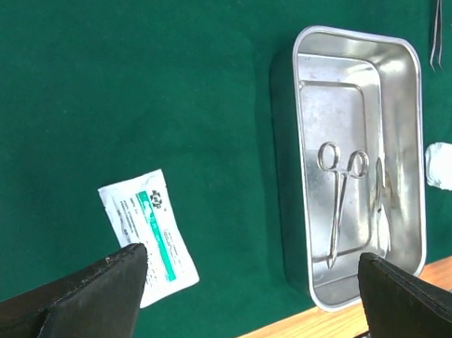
Taking depth into account, what's the distance between the white packet @ (136, 204) and the tray @ (347, 86) (centimeters)? Just the number.
=> 24.1
What's the physical length of the tray @ (347, 86) (centimeters)? Just the number.
=> 23.7
